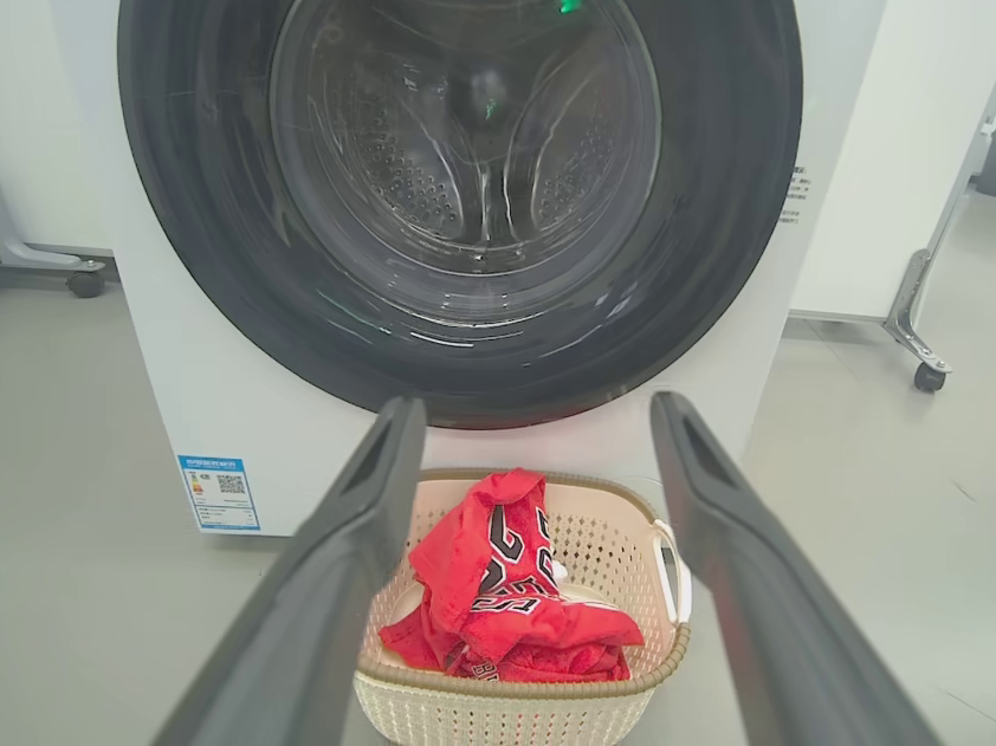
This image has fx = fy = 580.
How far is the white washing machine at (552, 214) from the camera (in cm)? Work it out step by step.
Real size: about 54.7 cm
Edge pixels: (105, 214), (814, 214)
Size in the image = 814 - 105 = 709 px
Depth = focal length * real size / size in the image = 580 * 54.7 / 709 = 44.7 cm
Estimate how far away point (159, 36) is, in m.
0.349
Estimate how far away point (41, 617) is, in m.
0.506
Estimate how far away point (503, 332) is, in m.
0.485
